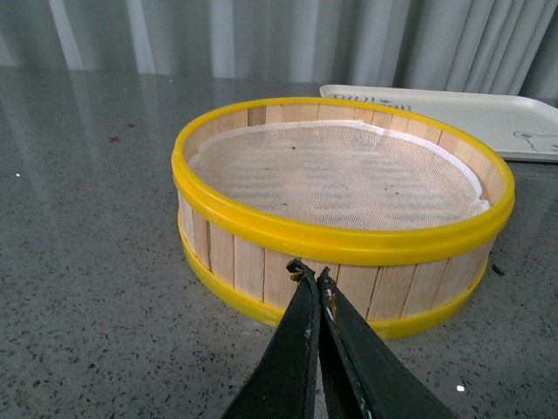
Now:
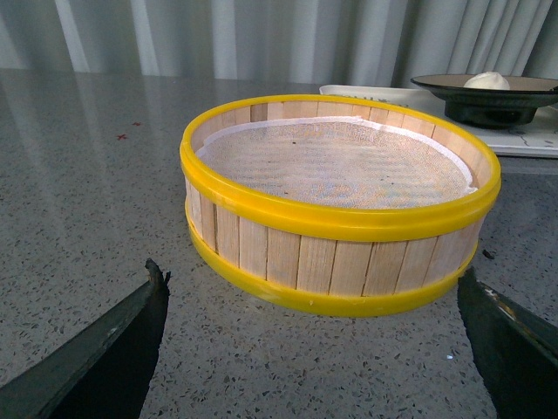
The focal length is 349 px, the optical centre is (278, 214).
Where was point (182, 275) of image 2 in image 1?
[174, 294]
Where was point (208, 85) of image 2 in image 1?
[206, 84]
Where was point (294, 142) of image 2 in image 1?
[293, 147]
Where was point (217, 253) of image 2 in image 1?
[211, 271]
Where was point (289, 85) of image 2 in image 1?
[289, 85]
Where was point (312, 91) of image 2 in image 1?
[312, 91]
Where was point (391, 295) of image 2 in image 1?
[398, 319]
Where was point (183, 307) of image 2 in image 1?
[174, 331]
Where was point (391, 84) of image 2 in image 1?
[393, 83]
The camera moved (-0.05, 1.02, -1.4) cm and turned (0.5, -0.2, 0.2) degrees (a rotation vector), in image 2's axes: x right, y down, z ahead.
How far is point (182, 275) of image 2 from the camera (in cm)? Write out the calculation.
Same point in image 1: (174, 294)
Lens distortion: small
Corrected for the turn = (174, 294) rotated by (-0.5, 0.2, -0.2) degrees = (175, 297)
Disparity in y = 297 - 275 = 22 px
Pixels from centre = 297 - 214 = 83 px
Depth = (focal length × move down - pixels from centre × move ahead) / disparity = (349 × 1.02 - 83 × (-1.4)) / 22 = (355.98 - (-116.2)) / 22 = 472.18 / 22 = 21.5 cm
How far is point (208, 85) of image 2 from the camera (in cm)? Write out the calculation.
Same point in image 1: (206, 84)
Lens distortion: small
Corrected for the turn = (206, 84) rotated by (-0.5, 0.2, -0.2) degrees = (207, 88)
Disparity in y = 88 - 85 = 3 px, too small to triangulate
Estimated depth ≈ 67.0 cm
